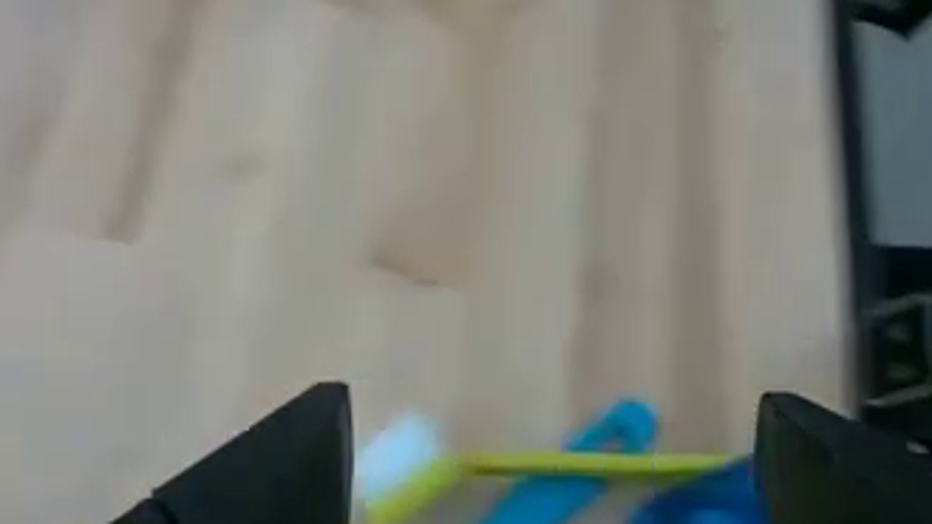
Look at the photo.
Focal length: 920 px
From the hand camera's perspective, the blue brush at (548, 499) is offset from the gripper centerline by 164 mm down.
The camera sees the blue brush at (548, 499) at a depth of 377 mm.
